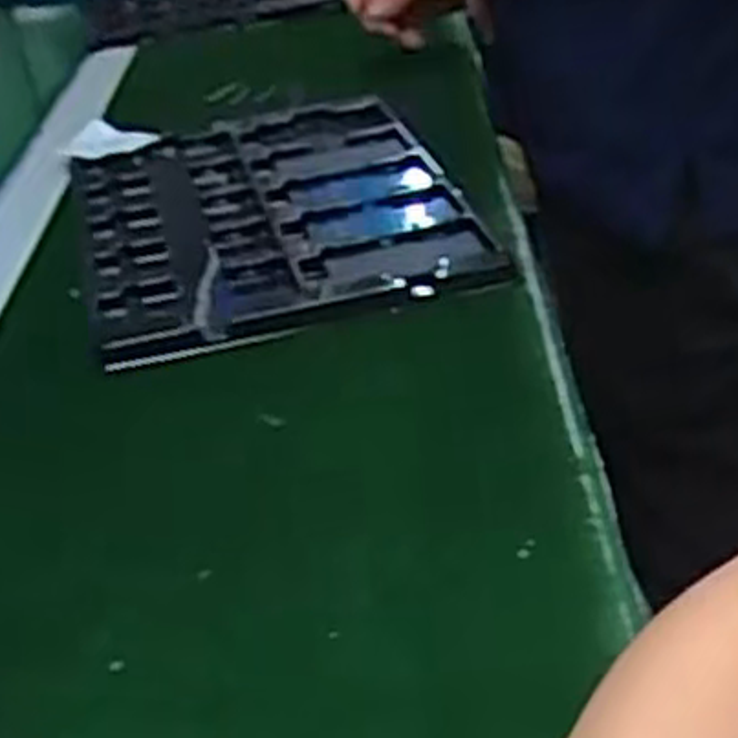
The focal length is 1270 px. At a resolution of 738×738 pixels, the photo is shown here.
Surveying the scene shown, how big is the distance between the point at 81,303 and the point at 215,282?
0.238ft

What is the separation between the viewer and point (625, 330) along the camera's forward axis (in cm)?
83.6

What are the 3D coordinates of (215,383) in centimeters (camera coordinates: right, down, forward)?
(-7.5, 0.8, 62.9)

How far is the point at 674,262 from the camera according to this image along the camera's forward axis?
80.3 centimetres

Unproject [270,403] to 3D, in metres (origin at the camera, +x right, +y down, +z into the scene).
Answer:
(-0.047, 0.017, 0.604)

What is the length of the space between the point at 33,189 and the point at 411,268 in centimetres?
30.9

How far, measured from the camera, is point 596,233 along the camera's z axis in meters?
0.79

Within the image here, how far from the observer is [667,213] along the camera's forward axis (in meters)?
0.78

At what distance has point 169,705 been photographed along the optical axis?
428 millimetres

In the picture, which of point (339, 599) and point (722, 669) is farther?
point (339, 599)

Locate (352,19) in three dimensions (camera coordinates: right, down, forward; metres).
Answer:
(-0.013, -0.288, 1.077)

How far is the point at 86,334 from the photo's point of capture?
0.66 m

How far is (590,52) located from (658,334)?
20.2 cm

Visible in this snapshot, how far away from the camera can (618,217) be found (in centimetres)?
78.9

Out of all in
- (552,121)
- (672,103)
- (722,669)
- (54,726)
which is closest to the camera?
(722,669)

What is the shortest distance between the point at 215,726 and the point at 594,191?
493 mm

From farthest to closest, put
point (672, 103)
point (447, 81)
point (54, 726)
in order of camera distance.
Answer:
1. point (447, 81)
2. point (672, 103)
3. point (54, 726)

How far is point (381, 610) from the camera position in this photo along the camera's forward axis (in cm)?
46.0

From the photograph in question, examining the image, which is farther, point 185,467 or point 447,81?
point 447,81

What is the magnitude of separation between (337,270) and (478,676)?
316mm

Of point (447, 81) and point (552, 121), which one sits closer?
point (552, 121)

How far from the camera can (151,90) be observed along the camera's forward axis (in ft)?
4.02

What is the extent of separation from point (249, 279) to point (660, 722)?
440 mm
